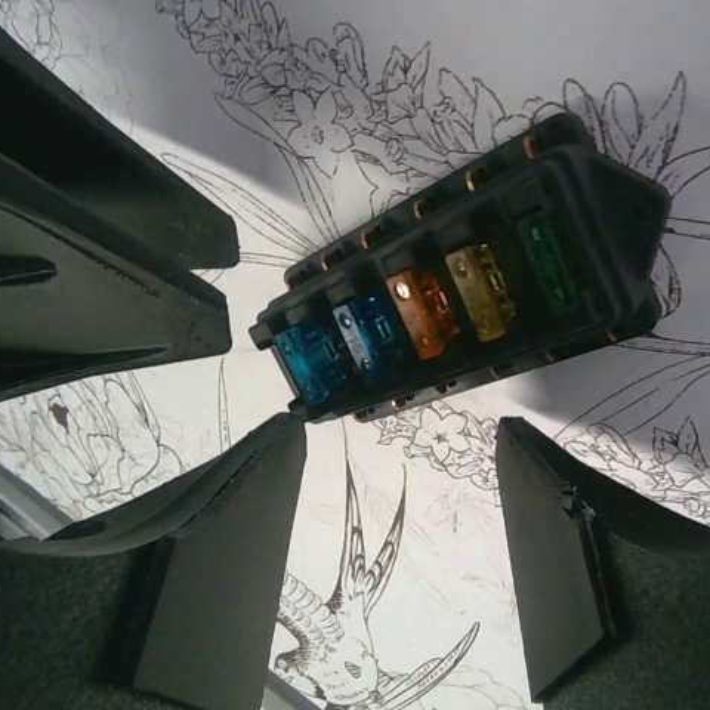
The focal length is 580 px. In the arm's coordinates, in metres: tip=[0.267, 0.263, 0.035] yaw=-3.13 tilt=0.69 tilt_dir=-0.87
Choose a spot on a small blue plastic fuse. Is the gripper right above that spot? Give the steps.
Small blue plastic fuse: at (306, 348)
Where the gripper would land: (397, 419)
Error right in the image ≈ -0.018 m
Error up in the image ≈ 0.021 m
Image right, in the arm's axes = (cos(yaw), sin(yaw)) = (cos(-3.13), sin(-3.13)) = (-1.000, -0.012)
Image up, in the arm's axes = (-sin(yaw), cos(yaw)) = (0.012, -1.000)
Move = error right * image right + error up * image up = -0.018 * (-1.000, -0.012) + 0.021 * (0.012, -1.000) = (0.018, -0.021) m
Goal = tip + move = (0.267, 0.263) + (0.018, -0.021) = (0.285, 0.242) m
Length of the move = sqrt(0.018^2 + (-0.021)^2) = 0.028 m
Lined up (within 0.02 m)? 0.028 >= 0.02, so no
